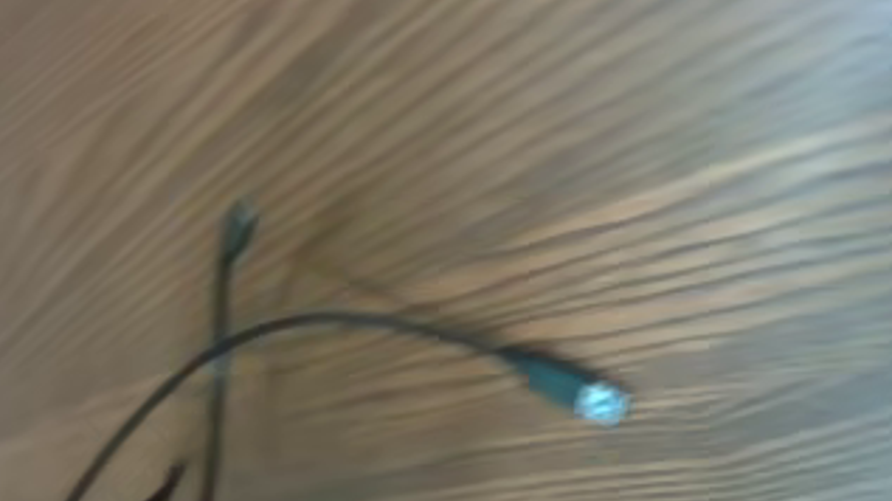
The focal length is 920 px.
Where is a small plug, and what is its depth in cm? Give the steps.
Location: (558, 378)
Opposite edges: (503, 349), (626, 416)
Apparent span = sqrt((626 - 503)**2 + (416 - 349)**2) = 140 px
True span ~ 5.3 cm
Depth = focal length * true span / apparent span = 920 * 5.3 / 140 = 34.8 cm
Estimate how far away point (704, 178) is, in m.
0.28
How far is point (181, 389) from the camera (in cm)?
44.8
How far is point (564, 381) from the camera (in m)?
0.33
